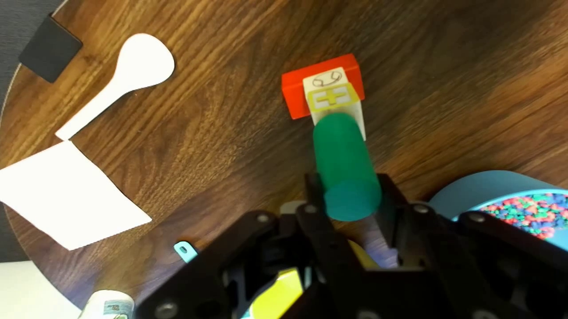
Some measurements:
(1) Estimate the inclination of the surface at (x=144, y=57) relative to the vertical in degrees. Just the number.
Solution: 87
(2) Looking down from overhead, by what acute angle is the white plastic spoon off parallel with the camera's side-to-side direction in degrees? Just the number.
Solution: 38
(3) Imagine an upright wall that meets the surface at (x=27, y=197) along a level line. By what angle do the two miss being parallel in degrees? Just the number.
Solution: 90
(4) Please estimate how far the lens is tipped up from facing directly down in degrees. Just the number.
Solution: 38
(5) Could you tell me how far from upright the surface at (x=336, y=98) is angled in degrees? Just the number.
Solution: 3
